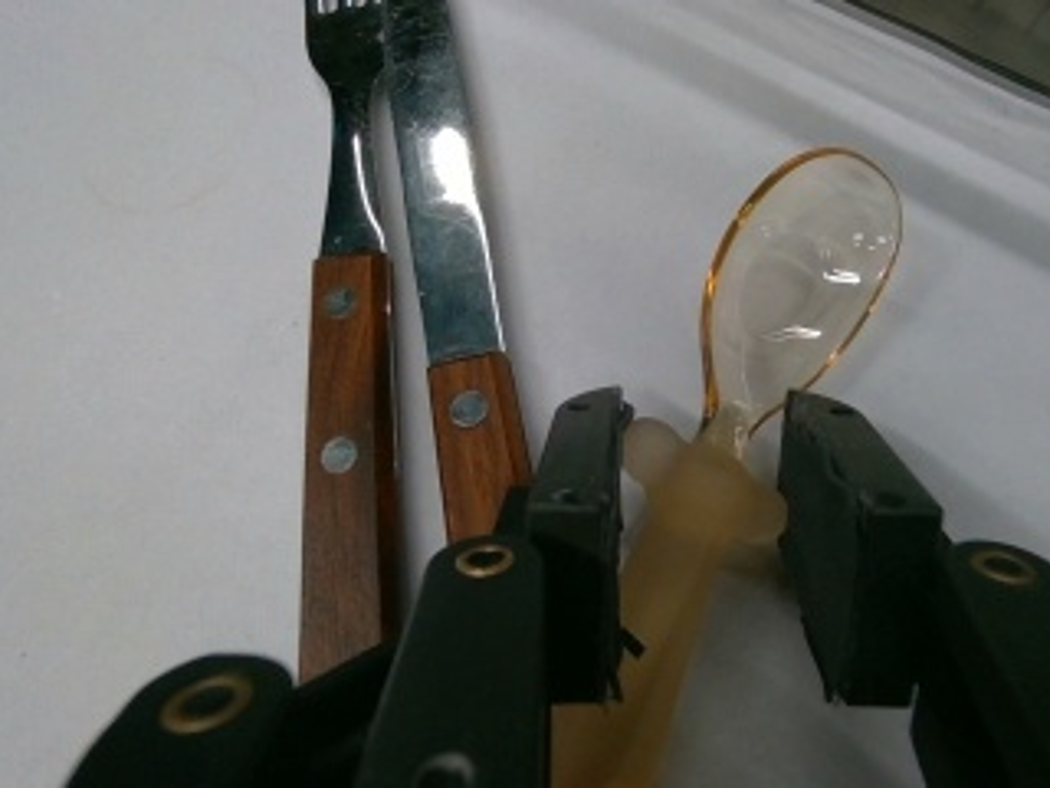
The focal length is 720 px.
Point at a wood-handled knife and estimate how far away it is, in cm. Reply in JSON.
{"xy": [477, 425], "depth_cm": 11.0}
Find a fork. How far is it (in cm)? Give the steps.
Pixel: (352, 425)
Endpoints: (313, 339), (391, 340)
Apparent span = √((391 - 313)² + (340 - 339)²) = 78 px
Real span ≈ 1.3 cm
Depth = focal length × real span / apparent span = 720 × 1.3 / 78 = 12.0 cm
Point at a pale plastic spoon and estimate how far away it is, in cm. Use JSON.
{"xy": [812, 241], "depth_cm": 9.9}
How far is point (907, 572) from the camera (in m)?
0.067
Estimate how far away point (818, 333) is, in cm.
9.5
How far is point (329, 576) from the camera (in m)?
0.104
